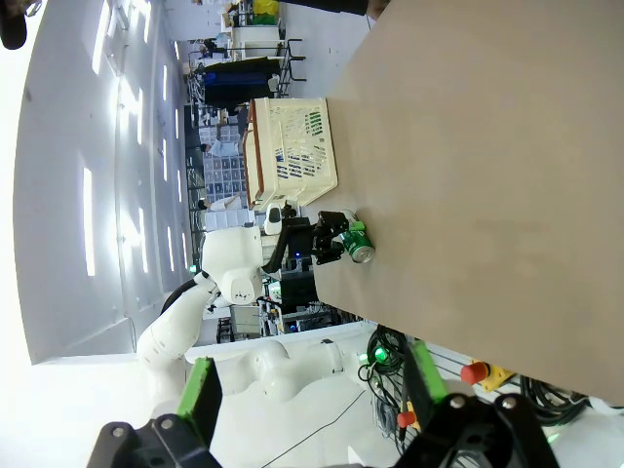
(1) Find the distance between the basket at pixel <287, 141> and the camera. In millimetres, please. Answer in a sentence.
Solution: From the viewpoint of this photo, the basket at pixel <287, 141> is 880 mm away.
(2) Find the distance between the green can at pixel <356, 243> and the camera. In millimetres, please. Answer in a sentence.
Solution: From the viewpoint of this photo, the green can at pixel <356, 243> is 737 mm away.
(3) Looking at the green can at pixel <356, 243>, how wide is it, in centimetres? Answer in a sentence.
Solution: Width-wise, the green can at pixel <356, 243> comes in at 5.3 cm.
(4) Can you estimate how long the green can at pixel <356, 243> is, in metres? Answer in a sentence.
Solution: At its longest, the green can at pixel <356, 243> measures roughly 0.076 m.
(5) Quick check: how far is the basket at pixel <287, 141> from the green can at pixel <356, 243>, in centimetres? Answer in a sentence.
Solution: The segment joining the basket at pixel <287, 141> and the green can at pixel <356, 243> has a length of 33.4 cm.
